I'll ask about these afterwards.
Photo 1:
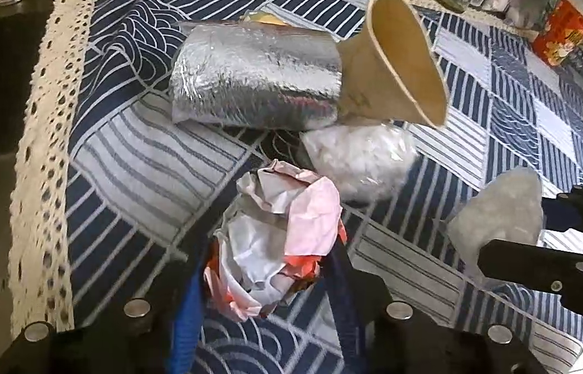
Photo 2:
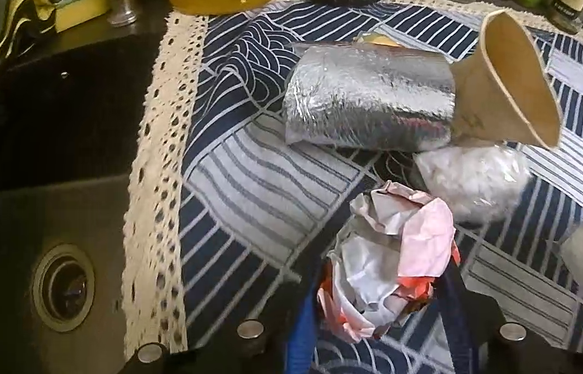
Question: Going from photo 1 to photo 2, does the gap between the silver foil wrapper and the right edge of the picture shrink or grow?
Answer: shrink

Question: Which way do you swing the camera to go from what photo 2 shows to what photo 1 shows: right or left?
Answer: right

